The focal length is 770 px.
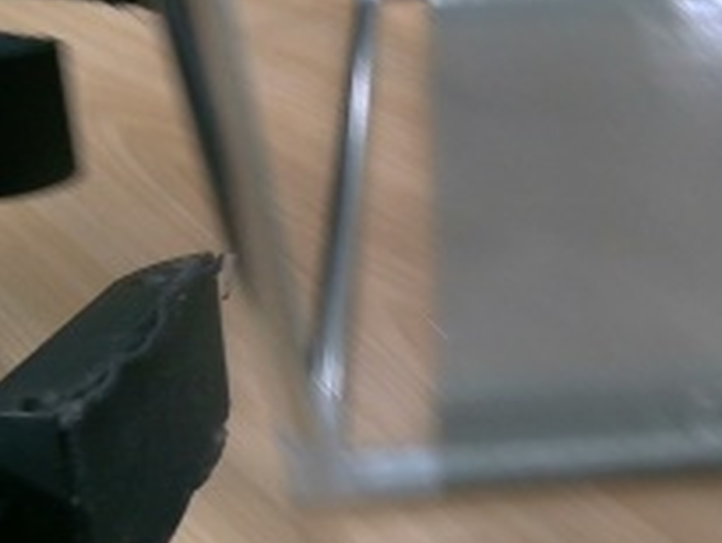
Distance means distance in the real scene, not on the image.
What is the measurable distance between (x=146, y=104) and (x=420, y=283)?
15.6cm

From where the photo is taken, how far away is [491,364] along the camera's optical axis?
20.6 cm

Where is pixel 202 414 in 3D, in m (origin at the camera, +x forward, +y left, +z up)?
(0.092, 0.018, -0.017)

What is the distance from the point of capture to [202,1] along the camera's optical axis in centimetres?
11.9

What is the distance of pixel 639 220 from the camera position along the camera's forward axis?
0.238 metres

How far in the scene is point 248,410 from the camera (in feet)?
0.681

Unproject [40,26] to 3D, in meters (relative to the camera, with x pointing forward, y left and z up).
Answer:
(0.383, 0.151, 0.117)

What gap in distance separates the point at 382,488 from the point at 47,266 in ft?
0.457

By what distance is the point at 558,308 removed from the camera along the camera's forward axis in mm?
217

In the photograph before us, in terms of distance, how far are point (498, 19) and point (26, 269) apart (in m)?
0.219

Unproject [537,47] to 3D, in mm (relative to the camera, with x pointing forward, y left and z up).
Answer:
(319, -76, 96)

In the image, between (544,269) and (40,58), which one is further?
(544,269)

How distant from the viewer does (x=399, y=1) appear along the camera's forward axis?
361mm

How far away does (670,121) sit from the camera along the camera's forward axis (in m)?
0.272

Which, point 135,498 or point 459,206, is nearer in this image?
point 135,498

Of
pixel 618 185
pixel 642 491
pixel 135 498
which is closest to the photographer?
pixel 135 498

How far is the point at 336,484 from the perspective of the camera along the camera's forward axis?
187 millimetres

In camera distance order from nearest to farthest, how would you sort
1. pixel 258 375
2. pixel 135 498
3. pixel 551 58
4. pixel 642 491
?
pixel 135 498, pixel 642 491, pixel 258 375, pixel 551 58

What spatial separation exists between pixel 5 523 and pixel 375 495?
0.412 feet

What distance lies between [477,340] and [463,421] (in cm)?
2.7

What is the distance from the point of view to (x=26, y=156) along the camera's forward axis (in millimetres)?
123

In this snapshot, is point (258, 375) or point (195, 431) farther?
point (258, 375)

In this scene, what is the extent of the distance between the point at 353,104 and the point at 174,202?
3.14 inches
